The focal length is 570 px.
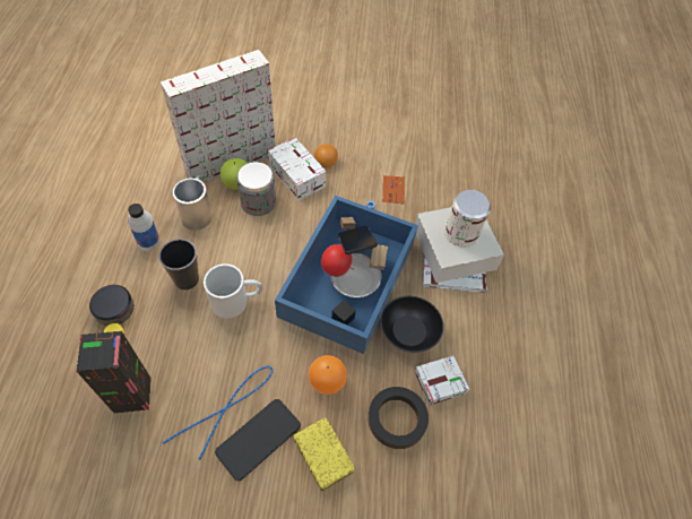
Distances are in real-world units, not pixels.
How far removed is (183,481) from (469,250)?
72.7 centimetres

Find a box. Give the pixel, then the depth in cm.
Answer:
(452, 256), 122.4 cm

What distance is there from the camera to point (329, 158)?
140.3 centimetres

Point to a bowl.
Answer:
[359,278]

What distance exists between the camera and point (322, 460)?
3.373 ft

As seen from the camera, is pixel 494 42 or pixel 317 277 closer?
pixel 317 277

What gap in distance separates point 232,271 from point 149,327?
0.681ft

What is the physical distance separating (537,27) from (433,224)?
924mm

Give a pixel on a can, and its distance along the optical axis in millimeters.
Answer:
[467, 218], 1152 millimeters

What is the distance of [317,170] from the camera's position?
1.359m

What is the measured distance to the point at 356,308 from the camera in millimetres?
1226

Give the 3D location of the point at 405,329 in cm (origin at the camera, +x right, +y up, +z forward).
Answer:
(12.3, -14.6, 120.3)

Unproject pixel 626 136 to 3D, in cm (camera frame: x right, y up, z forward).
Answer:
(74.3, 32.7, 155.4)

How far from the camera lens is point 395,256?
4.278ft

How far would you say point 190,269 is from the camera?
45.91 inches

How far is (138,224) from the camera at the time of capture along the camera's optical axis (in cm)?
120.4

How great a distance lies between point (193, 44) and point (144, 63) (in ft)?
0.527

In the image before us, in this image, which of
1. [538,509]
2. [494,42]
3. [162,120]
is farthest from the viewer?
[494,42]

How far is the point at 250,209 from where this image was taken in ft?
4.351
